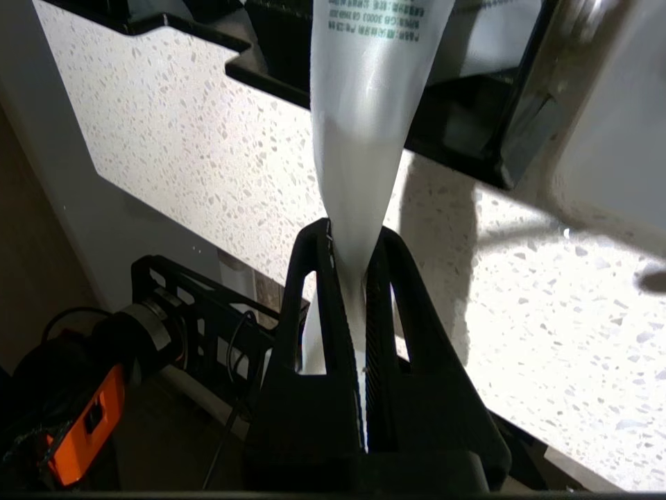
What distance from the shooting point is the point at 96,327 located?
0.501 metres

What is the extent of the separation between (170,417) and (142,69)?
5.407ft

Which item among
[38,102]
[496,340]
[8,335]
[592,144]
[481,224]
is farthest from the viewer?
[8,335]

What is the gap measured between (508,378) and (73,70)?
12.79 inches

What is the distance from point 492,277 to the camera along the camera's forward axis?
19.4 cm

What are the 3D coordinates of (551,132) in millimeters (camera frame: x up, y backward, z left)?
(38, -147, -70)

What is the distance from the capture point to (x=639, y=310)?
16.4cm

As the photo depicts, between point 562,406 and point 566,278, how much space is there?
0.076m

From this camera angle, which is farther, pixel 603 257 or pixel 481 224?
pixel 481 224

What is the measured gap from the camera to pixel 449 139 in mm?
108

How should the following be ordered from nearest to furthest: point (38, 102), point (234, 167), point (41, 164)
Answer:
point (234, 167) → point (38, 102) → point (41, 164)

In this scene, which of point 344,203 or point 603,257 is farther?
point 603,257

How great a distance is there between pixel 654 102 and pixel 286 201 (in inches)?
6.51

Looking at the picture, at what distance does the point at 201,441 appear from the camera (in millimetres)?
1593

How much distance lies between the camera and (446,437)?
0.238 feet

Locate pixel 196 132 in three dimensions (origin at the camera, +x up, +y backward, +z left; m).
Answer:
(0.067, -0.255, 0.079)

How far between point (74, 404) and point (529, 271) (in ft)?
1.429

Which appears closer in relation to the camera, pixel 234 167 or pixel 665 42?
pixel 665 42

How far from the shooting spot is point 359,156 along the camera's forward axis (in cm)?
10.3

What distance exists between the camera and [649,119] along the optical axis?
5.15 inches

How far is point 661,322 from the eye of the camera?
6.37 inches

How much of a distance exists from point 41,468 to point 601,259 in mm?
535

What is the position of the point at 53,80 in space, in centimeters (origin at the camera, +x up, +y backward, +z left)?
(35.9, -92.2, 59.5)
